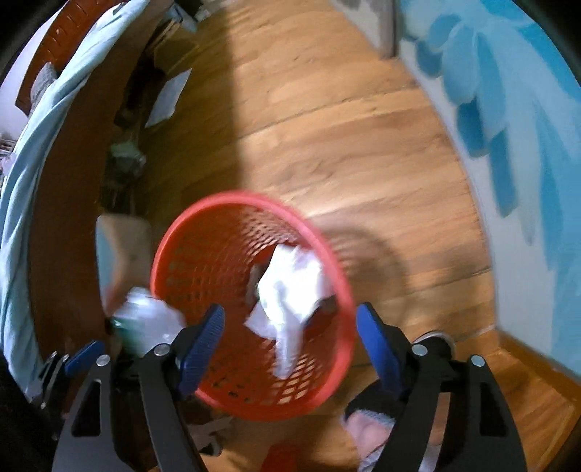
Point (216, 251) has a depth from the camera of 14.0 in.
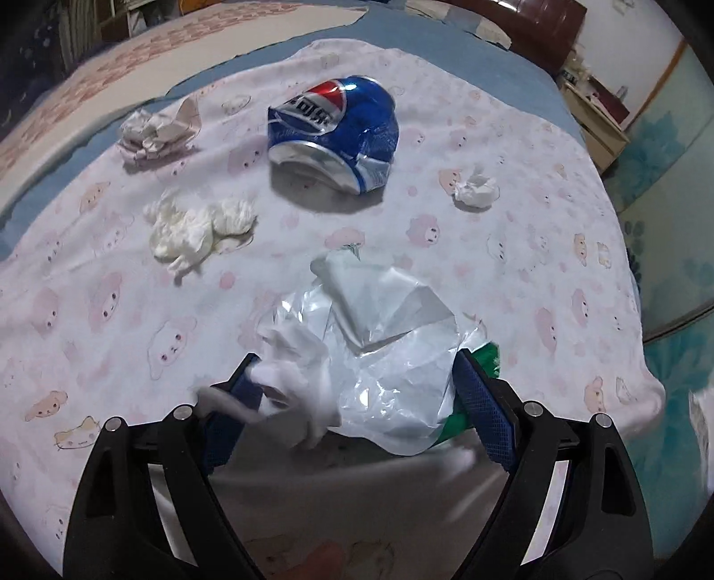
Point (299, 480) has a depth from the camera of 3.6 in.
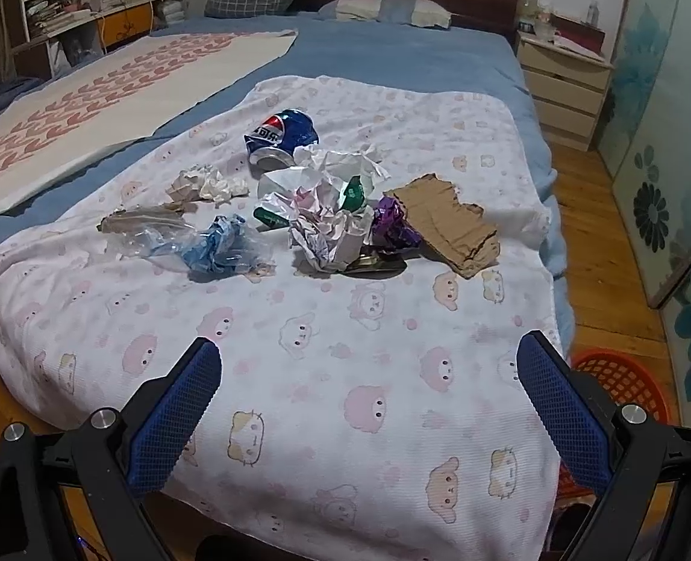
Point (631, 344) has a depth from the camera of 32.3 in.
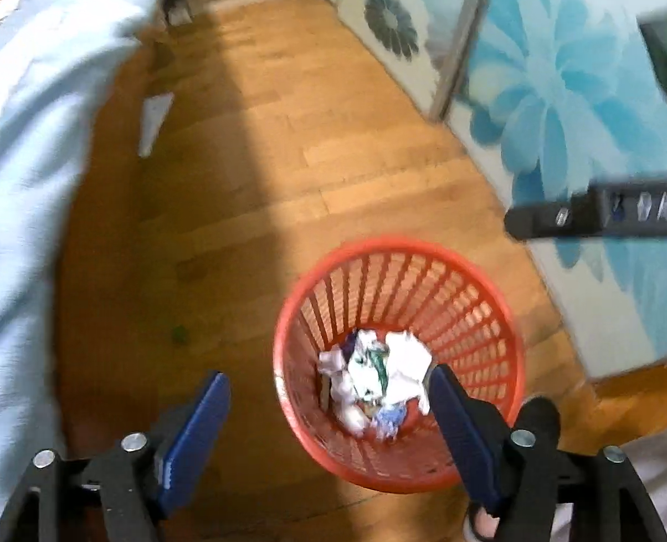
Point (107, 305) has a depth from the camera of 8.6 in.
